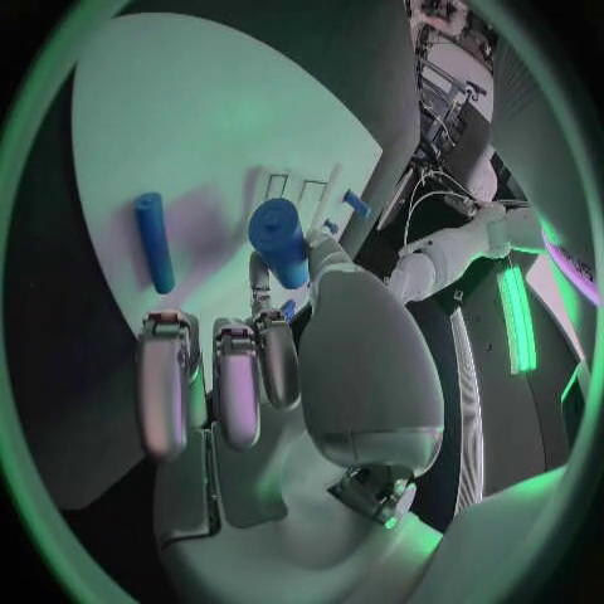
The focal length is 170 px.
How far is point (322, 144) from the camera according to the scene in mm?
138

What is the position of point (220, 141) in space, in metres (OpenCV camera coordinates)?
(-0.044, -0.074, 0.076)

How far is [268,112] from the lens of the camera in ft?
0.274

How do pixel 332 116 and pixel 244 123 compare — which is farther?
pixel 332 116

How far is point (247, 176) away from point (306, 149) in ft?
0.202

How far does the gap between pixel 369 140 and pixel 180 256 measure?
0.265m

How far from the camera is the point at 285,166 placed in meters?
0.125

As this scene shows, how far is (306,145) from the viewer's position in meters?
0.126

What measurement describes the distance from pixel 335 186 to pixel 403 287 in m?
0.224

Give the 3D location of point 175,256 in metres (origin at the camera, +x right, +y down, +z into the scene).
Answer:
(-0.083, -0.025, 0.097)

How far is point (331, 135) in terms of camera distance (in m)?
0.137

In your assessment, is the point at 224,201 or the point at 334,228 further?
the point at 334,228

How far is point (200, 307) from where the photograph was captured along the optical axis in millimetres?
148

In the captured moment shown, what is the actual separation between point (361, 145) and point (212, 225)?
0.213 metres

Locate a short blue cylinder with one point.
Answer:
(279, 243)

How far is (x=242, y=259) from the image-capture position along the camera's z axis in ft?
0.521

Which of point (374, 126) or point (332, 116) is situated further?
point (374, 126)

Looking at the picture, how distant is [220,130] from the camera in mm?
72
